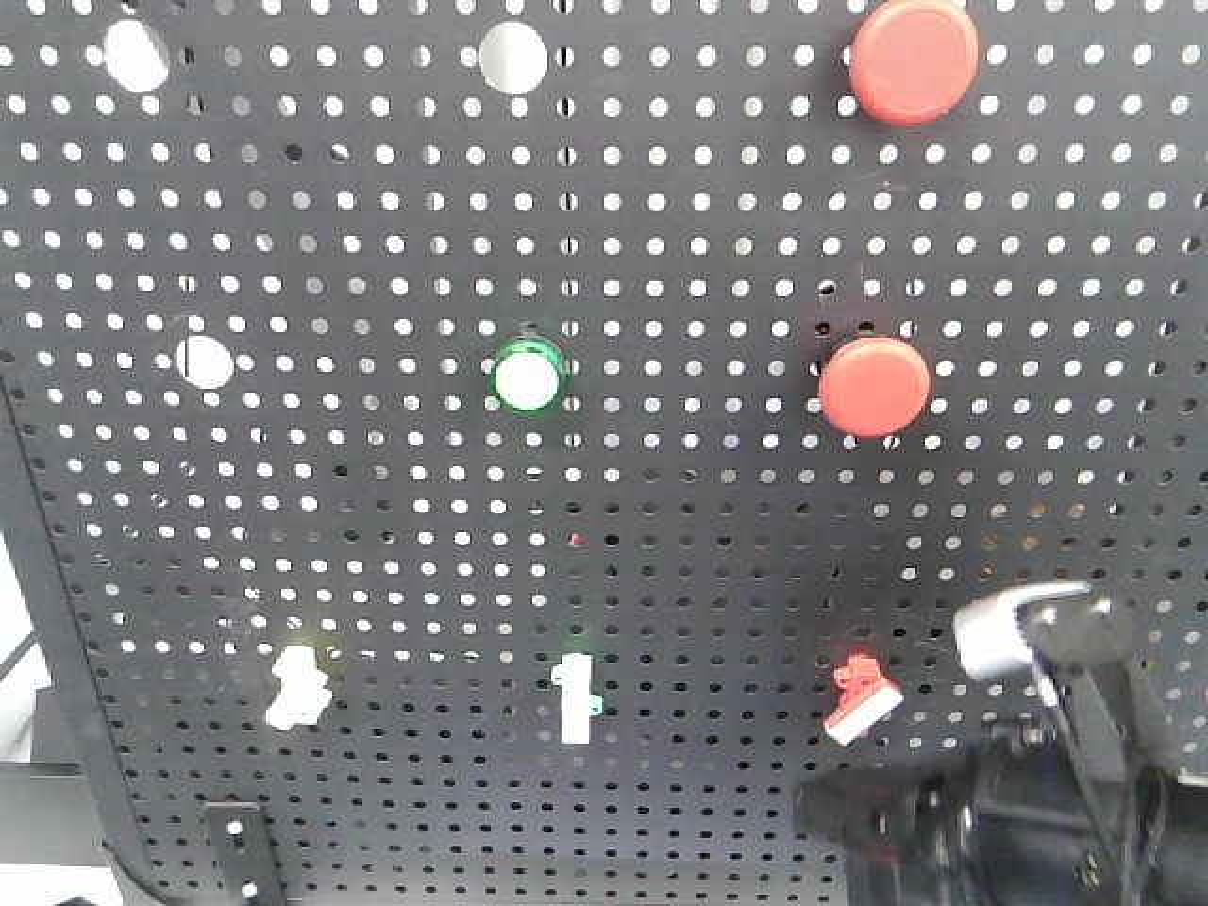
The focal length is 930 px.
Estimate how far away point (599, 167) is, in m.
0.32
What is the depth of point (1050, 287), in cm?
34.1
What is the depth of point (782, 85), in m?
0.31
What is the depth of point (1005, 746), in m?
0.34
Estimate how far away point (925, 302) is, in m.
0.34
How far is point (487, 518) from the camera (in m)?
0.39
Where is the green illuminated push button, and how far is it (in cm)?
(529, 374), 34.6 cm
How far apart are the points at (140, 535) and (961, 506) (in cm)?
35.1
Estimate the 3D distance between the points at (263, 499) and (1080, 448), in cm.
33.4
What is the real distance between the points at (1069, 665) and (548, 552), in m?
0.20
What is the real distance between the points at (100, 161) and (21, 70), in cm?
3.6
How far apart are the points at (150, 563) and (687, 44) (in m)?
0.31
